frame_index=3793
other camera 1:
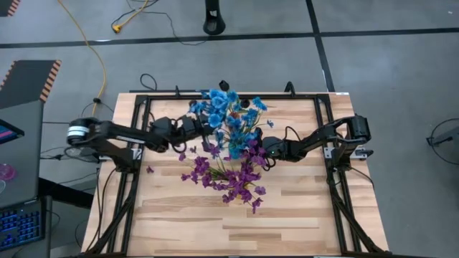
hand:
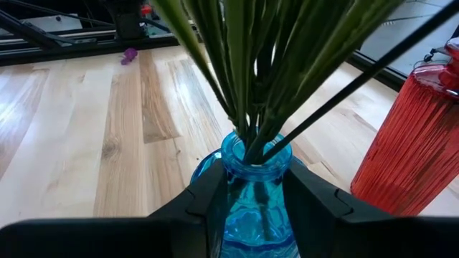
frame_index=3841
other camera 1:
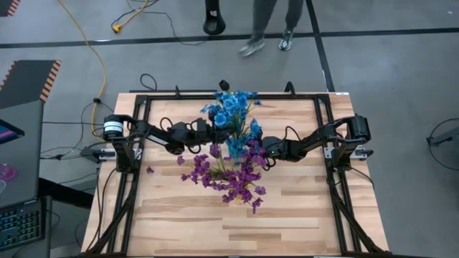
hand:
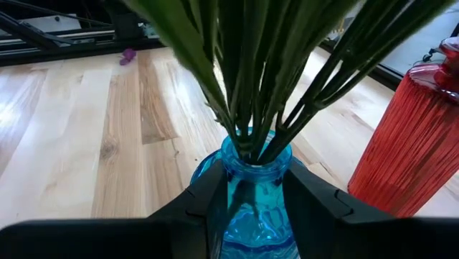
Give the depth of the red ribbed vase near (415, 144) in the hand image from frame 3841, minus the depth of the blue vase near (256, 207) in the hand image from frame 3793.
4.4 centimeters.

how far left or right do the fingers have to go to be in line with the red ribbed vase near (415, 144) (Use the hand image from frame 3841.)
Right: 10.2 centimeters.

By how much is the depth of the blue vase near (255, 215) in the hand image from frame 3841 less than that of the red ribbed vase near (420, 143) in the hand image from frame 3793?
4.4 centimeters.

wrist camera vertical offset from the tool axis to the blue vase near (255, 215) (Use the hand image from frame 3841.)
Down: 1.1 centimeters.

